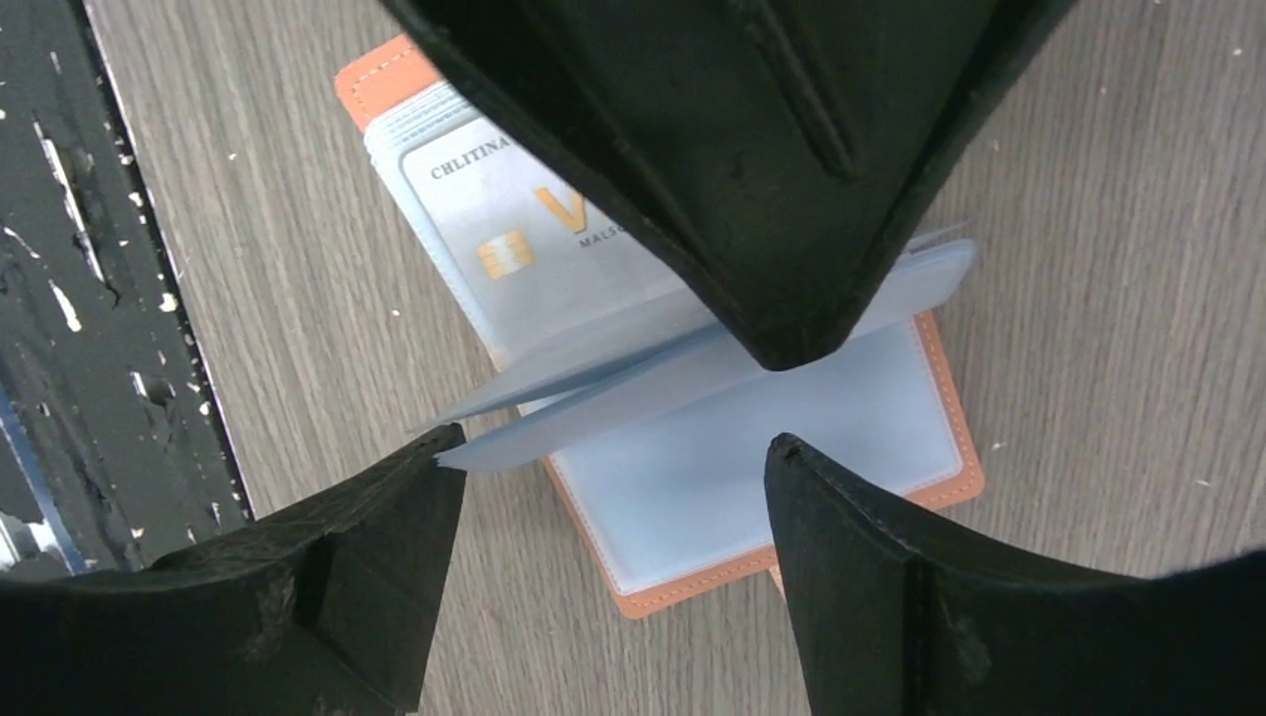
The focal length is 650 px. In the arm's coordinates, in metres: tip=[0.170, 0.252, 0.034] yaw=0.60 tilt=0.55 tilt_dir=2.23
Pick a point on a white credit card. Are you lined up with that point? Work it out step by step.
White credit card: pixel (523, 239)
Spot straight below the gripper: (614, 421)
Gap right in the image ≈ -0.019 m
Gap up in the image ≈ 0.047 m
Image right, in the arm's axes = (cos(yaw), sin(yaw)) = (cos(0.60), sin(0.60)) = (0.825, 0.565)
Image up, in the arm's axes = (-sin(yaw), cos(yaw)) = (-0.565, 0.825)
Move = gap right × image right + gap up × image up = -0.019 × (0.825, 0.565) + 0.047 × (-0.565, 0.825) = (-0.042, 0.028) m
Target = tip + move = (0.170, 0.252) + (-0.042, 0.028) = (0.128, 0.280) m
Distance to move = √((-0.042)² + 0.028²) = 0.050 m
Lined up (within 0.02 m)? 0.050 ≥ 0.02, so no
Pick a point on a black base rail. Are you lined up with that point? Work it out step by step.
Black base rail: pixel (90, 299)
Spot straight below the gripper: (614, 421)
Gap right in the image ≈ -0.141 m
Gap up in the image ≈ 0.027 m
Image right, in the arm's axes = (cos(yaw), sin(yaw)) = (cos(0.60), sin(0.60)) = (0.825, 0.565)
Image up, in the arm's axes = (-sin(yaw), cos(yaw)) = (-0.565, 0.825)
Move = gap right × image right + gap up × image up = -0.141 × (0.825, 0.565) + 0.027 × (-0.565, 0.825) = (-0.132, -0.057) m
Target = tip + move = (0.170, 0.252) + (-0.132, -0.057) = (0.038, 0.195) m
Distance to move = √((-0.132)² + (-0.057)²) = 0.144 m
Lined up (within 0.02 m)? 0.144 ≥ 0.02, so no
